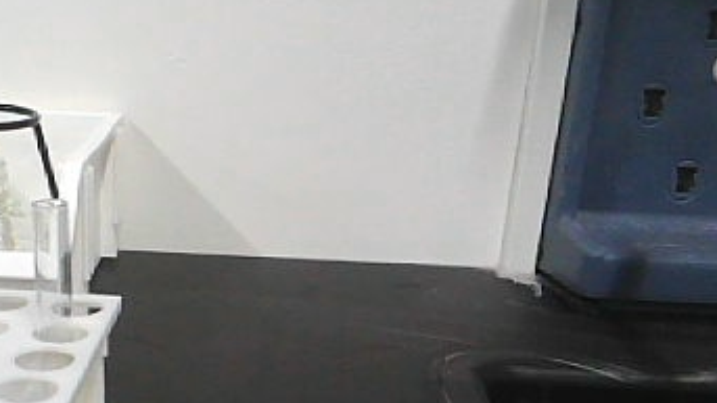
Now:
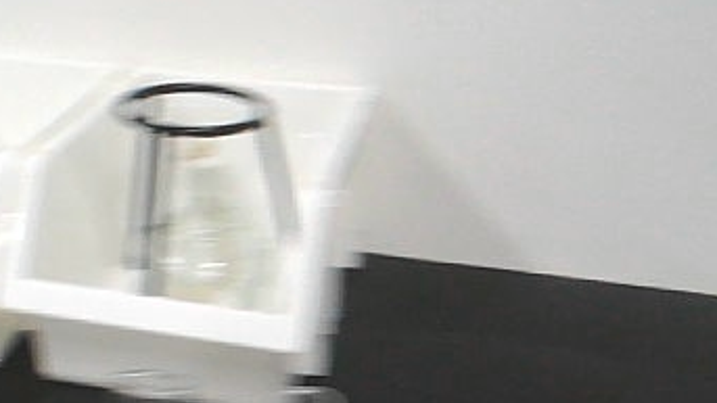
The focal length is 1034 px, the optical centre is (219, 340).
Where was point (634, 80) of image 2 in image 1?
[310, 100]
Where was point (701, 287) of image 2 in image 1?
[379, 257]
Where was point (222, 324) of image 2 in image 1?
[3, 263]
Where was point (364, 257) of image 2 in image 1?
[125, 252]
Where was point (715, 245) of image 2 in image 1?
[384, 224]
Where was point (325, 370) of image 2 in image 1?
hidden
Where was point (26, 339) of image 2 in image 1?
out of view
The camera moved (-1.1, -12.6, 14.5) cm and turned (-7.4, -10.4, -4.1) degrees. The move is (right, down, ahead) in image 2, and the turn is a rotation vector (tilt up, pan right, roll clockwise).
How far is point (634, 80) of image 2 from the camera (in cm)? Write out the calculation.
Match in image 1: (310, 100)
Lens distortion: small
Without the rotation = (310, 100) rotated by (7.4, 10.4, 4.1) degrees = (536, -43)
Disparity in y = -43 − 80 = -123 px
Pixels from centre = -43 − 340 = -383 px
Depth = (focal length × move down − pixels from centre × move ahead) / disparity = (1034 × (-12.6) − (-383) × 14.5) / (-123) = (-13028.4 − (-5553.5)) / (-123) = -7474.9 / (-123) = 60.8 cm
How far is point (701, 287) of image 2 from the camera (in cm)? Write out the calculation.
Match in image 1: (379, 257)
Lens distortion: small
Without the rotation = (379, 257) rotated by (7.4, 10.4, 4.1) degrees = (595, 132)
Disparity in y = 132 − 287 = -155 px
Pixels from centre = 132 − 340 = -208 px
Depth = (focal length × move down − pixels from centre × move ahead) / disparity = (1034 × (-12.6) − (-208) × 14.5) / (-155) = (-13028.4 − (-3016)) / (-155) = -10012.4 / (-155) = 64.6 cm
